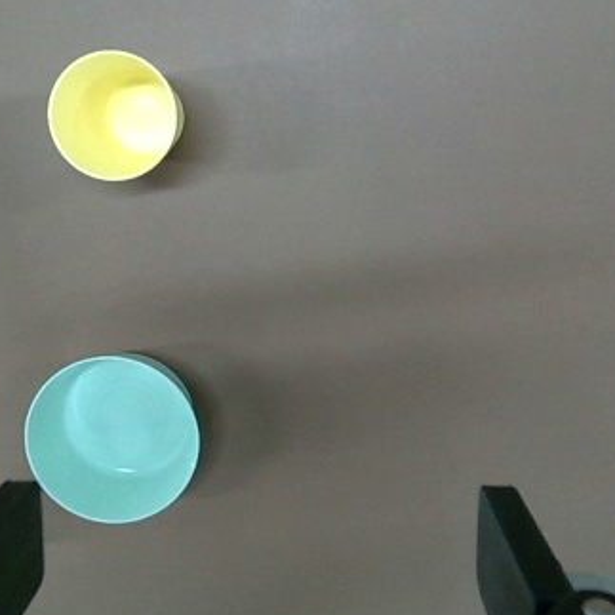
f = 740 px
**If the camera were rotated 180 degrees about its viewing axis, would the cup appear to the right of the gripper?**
yes

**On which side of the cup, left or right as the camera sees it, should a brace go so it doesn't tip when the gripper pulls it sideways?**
right

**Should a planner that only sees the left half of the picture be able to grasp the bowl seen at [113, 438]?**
yes

